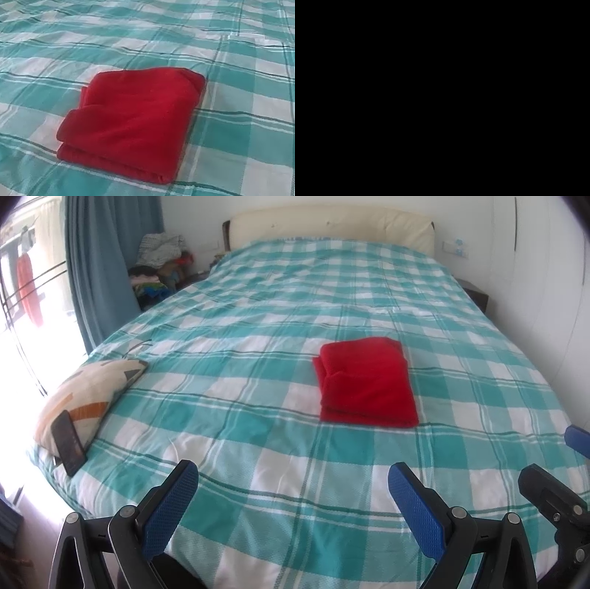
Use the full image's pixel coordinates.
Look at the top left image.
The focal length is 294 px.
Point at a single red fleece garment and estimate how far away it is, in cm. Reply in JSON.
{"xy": [137, 121], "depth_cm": 43.3}
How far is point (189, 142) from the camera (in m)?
0.449
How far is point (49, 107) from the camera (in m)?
0.536
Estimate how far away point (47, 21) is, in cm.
91.2
